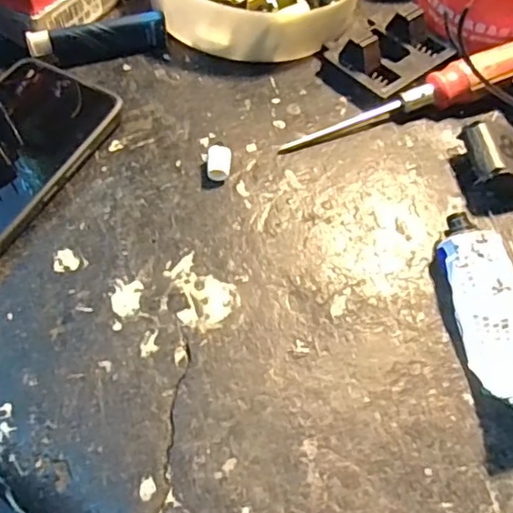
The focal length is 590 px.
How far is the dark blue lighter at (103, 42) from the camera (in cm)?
35.7
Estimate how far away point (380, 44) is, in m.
0.338
